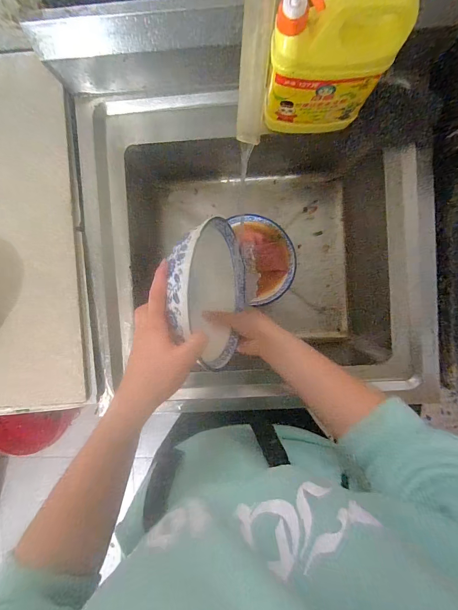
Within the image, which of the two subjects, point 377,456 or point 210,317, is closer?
point 377,456

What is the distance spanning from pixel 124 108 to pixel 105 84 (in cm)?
4.3

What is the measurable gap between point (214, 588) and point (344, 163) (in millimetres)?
723

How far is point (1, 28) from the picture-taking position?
0.457 m

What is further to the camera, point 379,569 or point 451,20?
point 451,20

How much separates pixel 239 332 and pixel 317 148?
0.462 meters

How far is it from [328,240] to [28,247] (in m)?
0.622

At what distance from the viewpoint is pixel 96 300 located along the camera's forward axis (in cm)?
54.9

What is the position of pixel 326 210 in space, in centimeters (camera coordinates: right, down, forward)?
(23.0, -22.7, 72.3)

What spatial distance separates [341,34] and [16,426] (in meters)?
1.266

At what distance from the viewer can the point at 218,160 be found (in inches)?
27.41

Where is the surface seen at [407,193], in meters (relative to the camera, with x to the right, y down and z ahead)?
(0.301, -0.190, 0.513)

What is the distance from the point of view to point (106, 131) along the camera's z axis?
0.526m

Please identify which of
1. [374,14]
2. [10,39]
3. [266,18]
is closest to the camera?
[266,18]

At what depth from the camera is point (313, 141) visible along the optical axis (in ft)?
2.174

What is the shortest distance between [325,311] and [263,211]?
0.938 ft

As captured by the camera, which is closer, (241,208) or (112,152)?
(112,152)

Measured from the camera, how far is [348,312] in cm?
73.5

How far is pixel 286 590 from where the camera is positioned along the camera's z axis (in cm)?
16.7

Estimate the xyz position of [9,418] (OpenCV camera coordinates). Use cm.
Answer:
(-69.6, 35.4, 100.7)

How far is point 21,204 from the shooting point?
521 mm

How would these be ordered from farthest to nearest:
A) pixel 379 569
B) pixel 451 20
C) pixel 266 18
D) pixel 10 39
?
pixel 10 39, pixel 451 20, pixel 266 18, pixel 379 569

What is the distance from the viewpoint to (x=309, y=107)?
42.4cm
